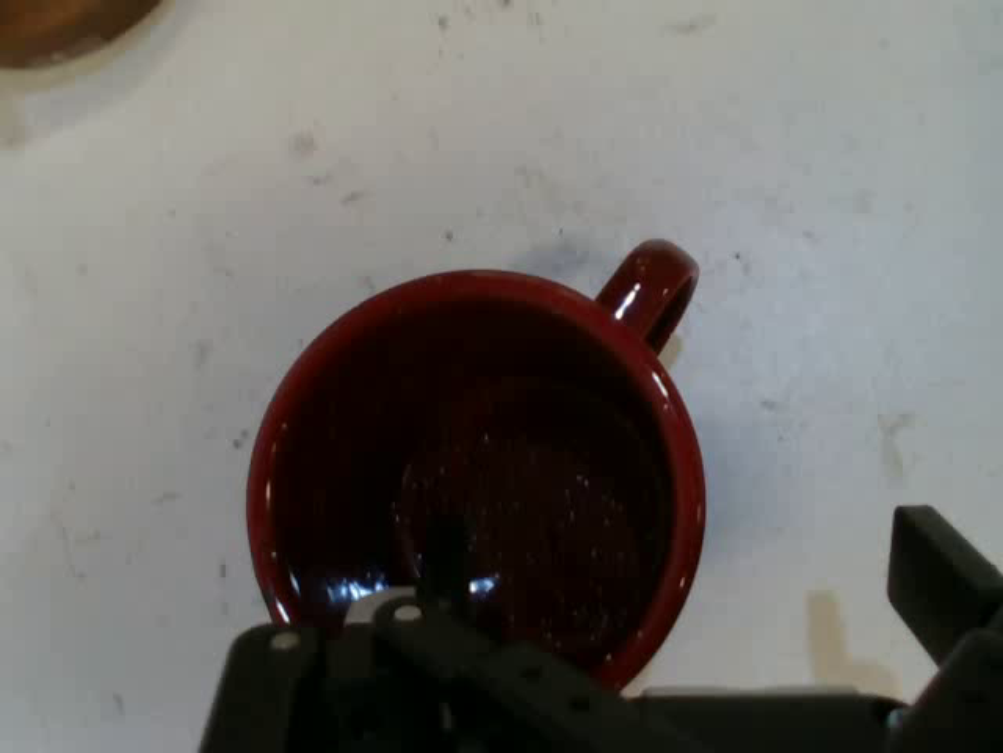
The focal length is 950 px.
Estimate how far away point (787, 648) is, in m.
0.266
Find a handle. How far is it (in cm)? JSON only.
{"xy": [649, 291], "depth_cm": 23.6}
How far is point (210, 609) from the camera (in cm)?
30.1
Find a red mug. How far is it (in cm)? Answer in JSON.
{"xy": [506, 400], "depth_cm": 28.8}
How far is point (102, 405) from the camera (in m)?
0.320
